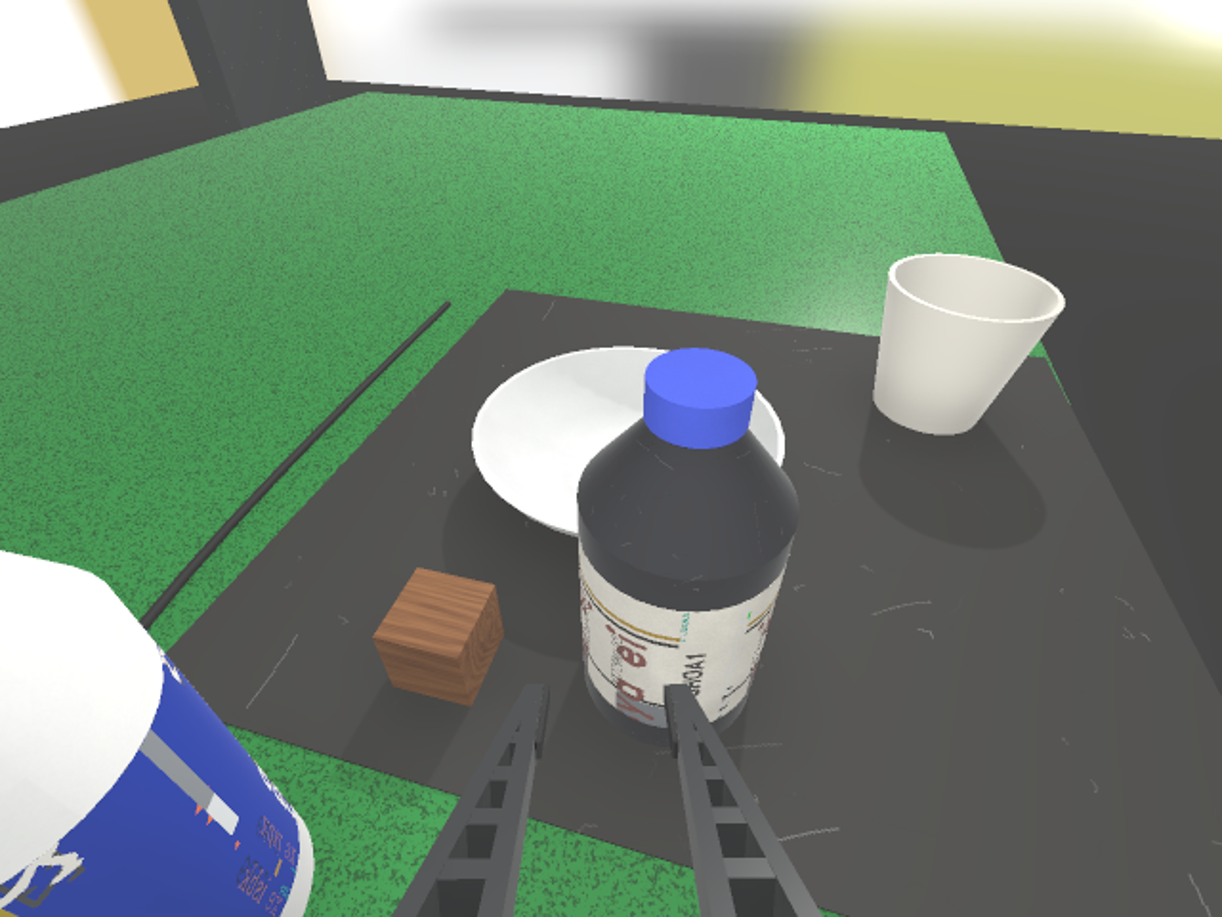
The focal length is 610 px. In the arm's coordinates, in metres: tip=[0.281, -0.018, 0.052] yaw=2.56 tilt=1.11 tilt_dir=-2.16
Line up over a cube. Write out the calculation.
Cube: at (442, 635)
Where the gripper would land if lowered straight down: (606, 845)
Offset right in the picture ≈ -0.060 m
Offset up in the picture ≈ 0.059 m
Picture right, in the arm's axes = (cos(yaw), sin(yaw)) = (cos(2.56), sin(2.56)) = (-0.836, 0.549)
Picture up, in the arm's axes = (-sin(yaw), cos(yaw)) = (-0.549, -0.836)
Move = offset right · picture right + offset up · picture up = -0.060 · (-0.836, 0.549) + 0.059 · (-0.549, -0.836) = (0.018, -0.082) m
Target = tip + move = (0.281, -0.018) + (0.018, -0.082) = (0.299, -0.100) m
Distance to move = √(0.018² + (-0.082)²) = 0.084 m
Already lined up (within 0.02 m)? 0.084 ≥ 0.02, so no
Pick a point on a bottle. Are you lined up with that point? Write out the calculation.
Bottle: at (682, 547)
Where the gripper would land if lowered straight down: (606, 845)
Offset right in the picture ≈ 0.021 m
Offset up in the picture ≈ 0.038 m
Picture right, in the arm's axes = (cos(yaw), sin(yaw)) = (cos(2.56), sin(2.56)) = (-0.836, 0.549)
Picture up, in the arm's axes = (-sin(yaw), cos(yaw)) = (-0.549, -0.836)
Move = offset right · picture right + offset up · picture up = 0.021 · (-0.836, 0.549) + 0.038 · (-0.549, -0.836) = (-0.038, -0.020) m
Target = tip + move = (0.281, -0.018) + (-0.038, -0.020) = (0.243, -0.038) m
Distance to move = √((-0.038)² + (-0.020)²) = 0.043 m
Lined up (within 0.02 m)? 0.043 ≥ 0.02, so no
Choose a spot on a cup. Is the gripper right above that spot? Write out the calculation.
Cup: at (951, 350)
Where the gripper would land if lowered straight down: (606, 845)
Offset right in the picture ≈ 0.189 m
Offset up in the picture ≈ 0.217 m
Picture right, in the arm's axes = (cos(yaw), sin(yaw)) = (cos(2.56), sin(2.56)) = (-0.836, 0.549)
Picture up, in the arm's axes = (-sin(yaw), cos(yaw)) = (-0.549, -0.836)
Move = offset right · picture right + offset up · picture up = 0.189 · (-0.836, 0.549) + 0.217 · (-0.549, -0.836) = (-0.277, -0.078) m
Target = tip + move = (0.281, -0.018) + (-0.277, -0.078) = (0.004, -0.096) m
Distance to move = √((-0.277)² + (-0.078)²) = 0.288 m
Lined up (within 0.02 m)? 0.288 ≥ 0.02, so no
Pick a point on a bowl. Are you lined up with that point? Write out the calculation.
Bowl: at (569, 426)
Where the gripper would land if lowered straight down: (606, 845)
Offset right in the picture ≈ -0.021 m
Offset up in the picture ≈ 0.222 m
Picture right, in the arm's axes = (cos(yaw), sin(yaw)) = (cos(2.56), sin(2.56)) = (-0.836, 0.549)
Picture up, in the arm's axes = (-sin(yaw), cos(yaw)) = (-0.549, -0.836)
Move = offset right · picture right + offset up · picture up = -0.021 · (-0.836, 0.549) + 0.222 · (-0.549, -0.836) = (-0.104, -0.197) m
Target = tip + move = (0.281, -0.018) + (-0.104, -0.197) = (0.177, -0.215) m
Distance to move = √((-0.104)² + (-0.197)²) = 0.223 m
Lined up (within 0.02 m)? 0.223 ≥ 0.02, so no
